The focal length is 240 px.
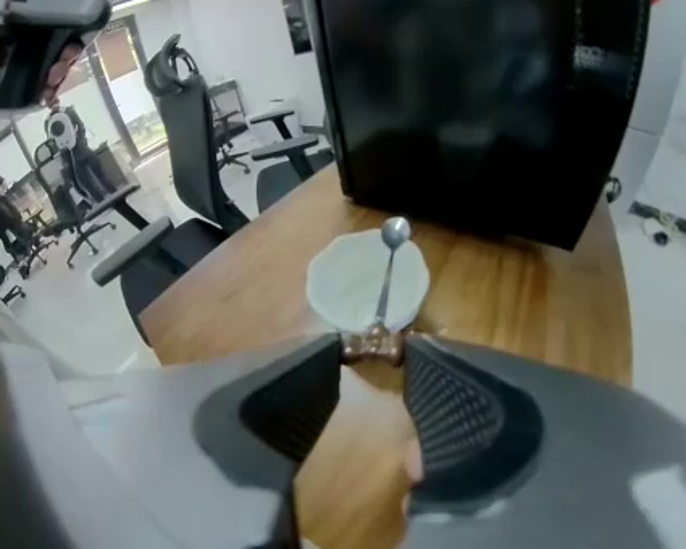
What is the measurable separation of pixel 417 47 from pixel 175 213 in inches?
119.06

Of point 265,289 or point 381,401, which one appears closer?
point 381,401

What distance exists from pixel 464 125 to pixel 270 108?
3.056 metres

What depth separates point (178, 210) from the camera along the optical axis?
2446mm

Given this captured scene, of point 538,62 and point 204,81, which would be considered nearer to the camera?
point 538,62

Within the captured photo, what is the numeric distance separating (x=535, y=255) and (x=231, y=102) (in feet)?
14.970

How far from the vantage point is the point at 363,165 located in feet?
1.093

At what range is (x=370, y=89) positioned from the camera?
0.234 meters

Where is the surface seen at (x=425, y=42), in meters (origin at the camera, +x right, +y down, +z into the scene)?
(0.076, -0.223, 0.160)

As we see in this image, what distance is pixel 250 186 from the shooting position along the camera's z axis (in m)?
2.287

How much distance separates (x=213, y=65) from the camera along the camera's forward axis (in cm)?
280.9

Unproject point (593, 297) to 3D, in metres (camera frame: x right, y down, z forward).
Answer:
(0.297, 0.046, 0.209)

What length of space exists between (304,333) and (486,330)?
198 millimetres

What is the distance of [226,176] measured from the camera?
8.338 feet

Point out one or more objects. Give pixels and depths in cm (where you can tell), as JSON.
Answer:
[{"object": "cup", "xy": [336, 283], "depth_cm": 24.2}, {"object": "spoon", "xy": [397, 231]}]

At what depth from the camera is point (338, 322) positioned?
18.4 centimetres

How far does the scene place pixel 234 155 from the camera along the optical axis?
246.7 cm

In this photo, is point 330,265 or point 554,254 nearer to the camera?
point 330,265
